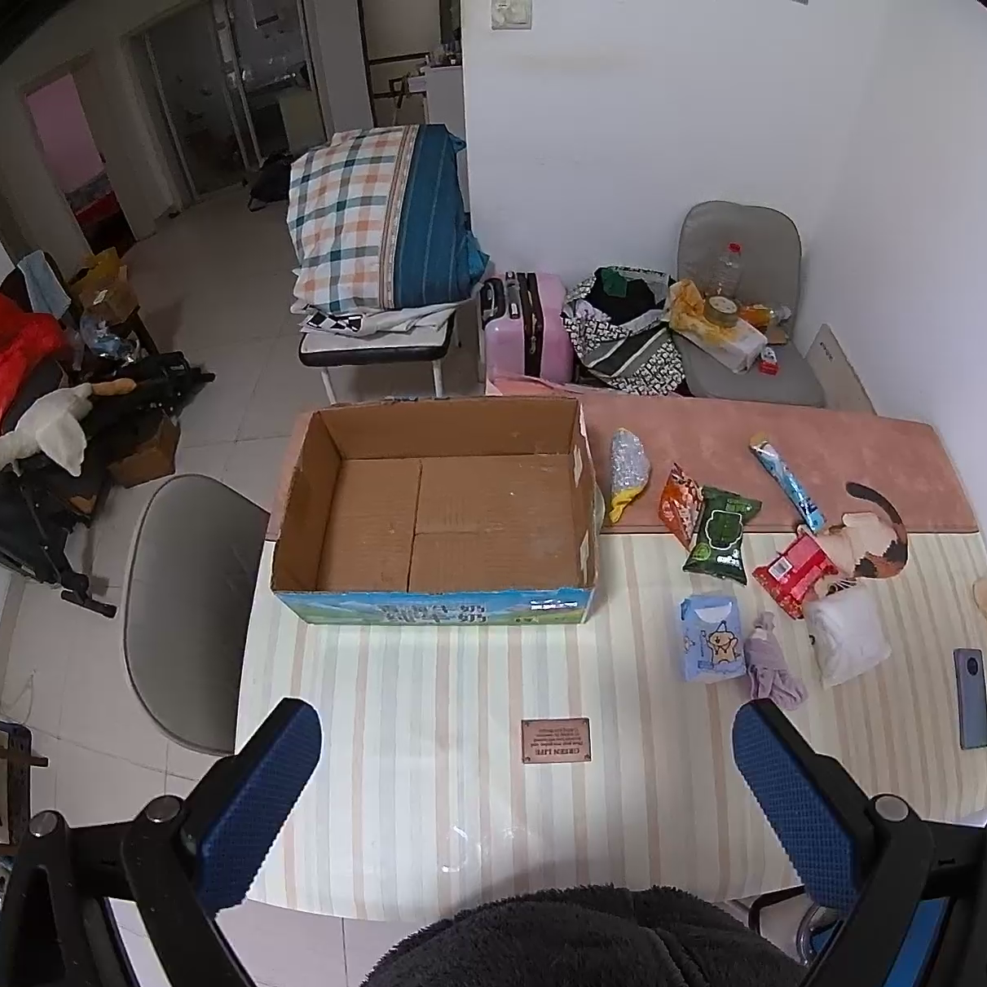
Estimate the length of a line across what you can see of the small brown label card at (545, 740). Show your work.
Real size ≈ 7.4 cm
Endpoints: (521, 742), (590, 739)
Apparent size = √((590 - 521)² + (742 - 739)²) = 69 px
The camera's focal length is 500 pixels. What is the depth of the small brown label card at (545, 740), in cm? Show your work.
Distance = focal length × real size / apparent size = 500 × 7.4 / 69 = 53.6 cm
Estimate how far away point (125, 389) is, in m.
1.317
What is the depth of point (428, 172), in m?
1.032
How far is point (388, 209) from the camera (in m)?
1.035
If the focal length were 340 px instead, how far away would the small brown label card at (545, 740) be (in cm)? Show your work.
Distance = focal length × real size / apparent size = 340 × 7.4 / 69 = 36.5 cm
